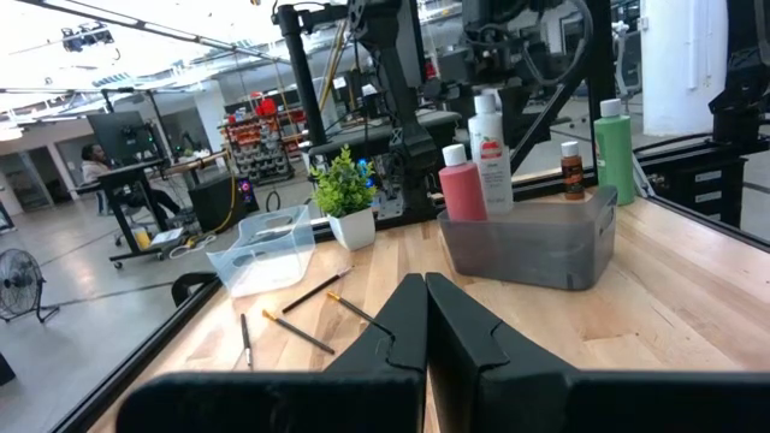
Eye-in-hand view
Question: From the gripper's fingertips, which is farther away: the white bottle at pixel (490, 152) or the grey bin at pixel (542, 245)?
Answer: white bottle

Question: If the grey bin at pixel (542, 245) marks the destination, how far should the red bottle at pixel (458, 175) travel left/right, up/down and forward/back as the camera sees it? Measure in metres. No need to be exact.
Answer: right 0.08; down 0.09; back 0.06

